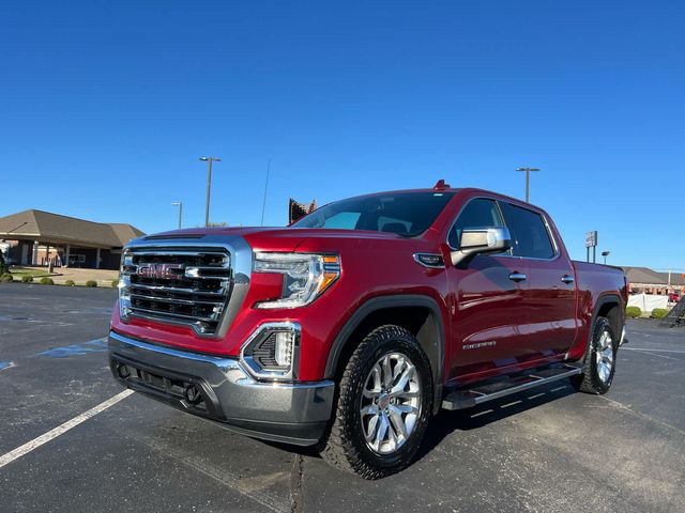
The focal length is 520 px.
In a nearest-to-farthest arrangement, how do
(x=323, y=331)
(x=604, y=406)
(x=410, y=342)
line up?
(x=323, y=331), (x=410, y=342), (x=604, y=406)

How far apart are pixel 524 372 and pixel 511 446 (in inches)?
34.0

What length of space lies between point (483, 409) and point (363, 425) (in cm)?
230

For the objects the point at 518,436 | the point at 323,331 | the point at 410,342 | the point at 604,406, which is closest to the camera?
the point at 323,331

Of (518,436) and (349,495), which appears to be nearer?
(349,495)

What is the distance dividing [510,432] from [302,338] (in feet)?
7.85

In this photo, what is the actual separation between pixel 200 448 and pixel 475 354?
208 centimetres

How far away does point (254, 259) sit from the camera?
2.91m

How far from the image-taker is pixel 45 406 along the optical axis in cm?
443

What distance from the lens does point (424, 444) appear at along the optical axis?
3881 mm

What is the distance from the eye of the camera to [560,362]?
208 inches

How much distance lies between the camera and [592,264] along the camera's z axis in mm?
5855

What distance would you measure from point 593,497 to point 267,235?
2.45m

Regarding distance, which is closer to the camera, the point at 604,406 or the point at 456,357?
the point at 456,357

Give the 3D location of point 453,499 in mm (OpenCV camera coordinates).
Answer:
(626, 1375, 2963)

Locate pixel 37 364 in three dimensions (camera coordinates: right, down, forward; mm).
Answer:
(-3568, 1273, 6148)

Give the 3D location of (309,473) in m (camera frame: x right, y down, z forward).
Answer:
(-0.20, 1.34, 3.22)

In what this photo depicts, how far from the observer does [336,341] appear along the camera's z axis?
288 cm

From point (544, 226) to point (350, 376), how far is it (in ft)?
10.9

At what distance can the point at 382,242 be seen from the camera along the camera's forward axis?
3279mm

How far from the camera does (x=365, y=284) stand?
10.0 feet

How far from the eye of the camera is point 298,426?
9.07ft
